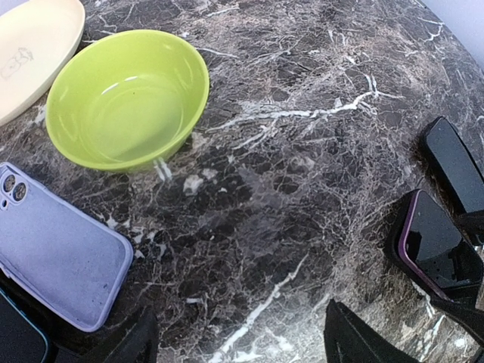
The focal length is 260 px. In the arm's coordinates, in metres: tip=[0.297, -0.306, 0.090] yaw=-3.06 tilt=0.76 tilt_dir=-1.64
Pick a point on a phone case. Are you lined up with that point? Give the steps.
Phone case: at (69, 261)
Where the gripper would land if lowered vertically: (225, 299)
Error right in the picture ≈ -0.113 m
Error up in the picture ≈ 0.019 m
Picture right, in the arm's axes = (cos(yaw), sin(yaw)) = (cos(-3.06), sin(-3.06)) = (-0.997, -0.082)
Picture up, in the arm's axes = (-sin(yaw), cos(yaw)) = (0.082, -0.997)
Move = error right × picture right + error up × picture up = -0.113 × (-0.997, -0.082) + 0.019 × (0.082, -0.997) = (0.114, -0.010) m
Target = tip + move = (0.297, -0.306) + (0.114, -0.010) = (0.411, -0.316) m
Distance to move = √(0.114² + (-0.010)²) = 0.114 m
Lined up (within 0.02 m)? 0.114 ≥ 0.02, so no
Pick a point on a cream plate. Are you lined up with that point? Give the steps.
Cream plate: at (41, 30)
Where the gripper would land if lowered vertically: (225, 299)
Error right in the picture ≈ -0.226 m
Error up in the picture ≈ 0.262 m
Picture right, in the arm's axes = (cos(yaw), sin(yaw)) = (cos(-3.06), sin(-3.06)) = (-0.997, -0.082)
Picture up, in the arm's axes = (-sin(yaw), cos(yaw)) = (0.082, -0.997)
Move = error right × picture right + error up × picture up = -0.226 × (-0.997, -0.082) + 0.262 × (0.082, -0.997) = (0.247, -0.243) m
Target = tip + move = (0.297, -0.306) + (0.247, -0.243) = (0.544, -0.549) m
Distance to move = √(0.247² + (-0.243)²) = 0.346 m
Lined up (within 0.02 m)? 0.346 ≥ 0.02, so no
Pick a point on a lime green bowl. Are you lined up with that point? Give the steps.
Lime green bowl: at (126, 101)
Where the gripper would land if lowered vertically: (225, 299)
Error right in the picture ≈ -0.082 m
Error up in the picture ≈ 0.144 m
Picture right, in the arm's axes = (cos(yaw), sin(yaw)) = (cos(-3.06), sin(-3.06)) = (-0.997, -0.082)
Picture up, in the arm's axes = (-sin(yaw), cos(yaw)) = (0.082, -0.997)
Move = error right × picture right + error up × picture up = -0.082 × (-0.997, -0.082) + 0.144 × (0.082, -0.997) = (0.094, -0.137) m
Target = tip + move = (0.297, -0.306) + (0.094, -0.137) = (0.391, -0.443) m
Distance to move = √(0.094² + (-0.137)²) = 0.166 m
Lined up (within 0.02 m)? 0.166 ≥ 0.02, so no
